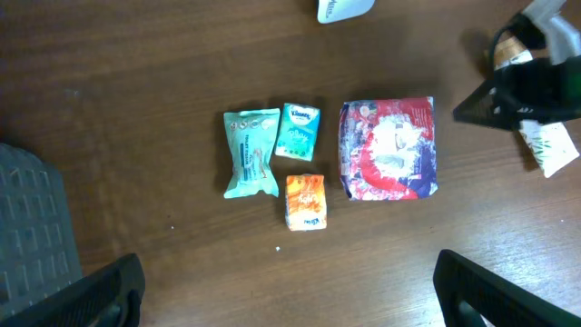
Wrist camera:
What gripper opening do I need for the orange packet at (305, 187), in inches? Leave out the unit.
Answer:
2.1
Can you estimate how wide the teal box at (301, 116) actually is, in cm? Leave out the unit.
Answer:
4.9
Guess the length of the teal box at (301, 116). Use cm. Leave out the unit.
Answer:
7.4
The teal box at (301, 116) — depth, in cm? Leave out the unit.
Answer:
41.3
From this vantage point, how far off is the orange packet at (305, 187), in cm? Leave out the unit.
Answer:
40.6
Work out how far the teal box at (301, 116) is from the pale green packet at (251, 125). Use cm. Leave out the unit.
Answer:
7.2
